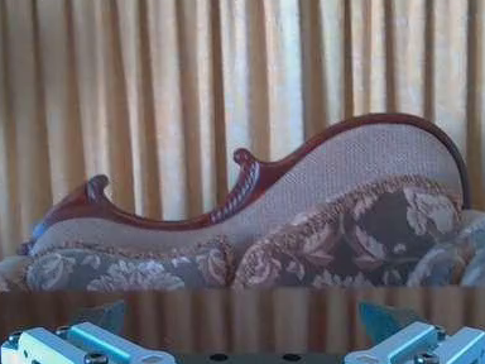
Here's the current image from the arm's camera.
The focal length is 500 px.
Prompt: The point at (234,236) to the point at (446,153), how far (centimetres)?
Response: 81.0 cm

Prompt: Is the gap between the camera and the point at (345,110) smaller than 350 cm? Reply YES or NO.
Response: YES

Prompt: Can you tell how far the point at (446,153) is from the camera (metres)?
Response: 1.793 m

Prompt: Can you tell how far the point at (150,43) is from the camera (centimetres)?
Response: 237.1 cm

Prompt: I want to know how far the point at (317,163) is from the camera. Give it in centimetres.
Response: 182.1 cm

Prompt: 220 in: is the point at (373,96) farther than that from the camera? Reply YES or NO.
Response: NO

